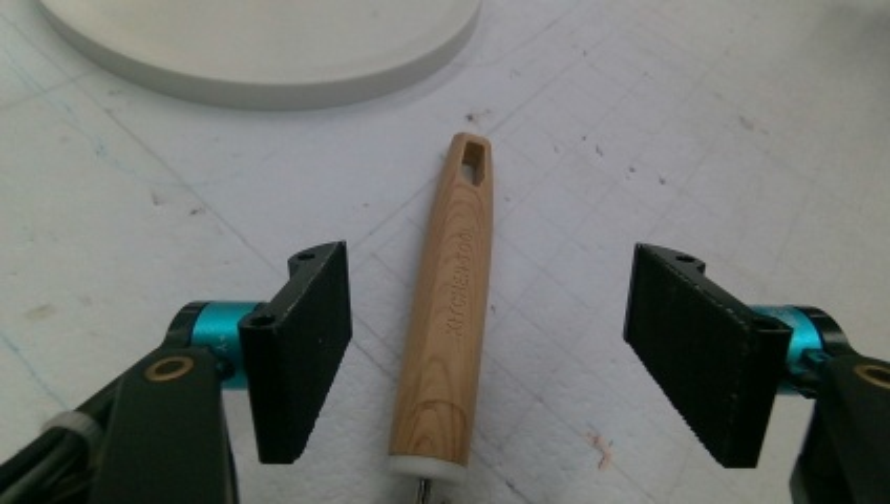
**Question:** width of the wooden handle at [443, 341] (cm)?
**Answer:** 2.1cm

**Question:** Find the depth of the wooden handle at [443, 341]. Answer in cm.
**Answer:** 12.7cm

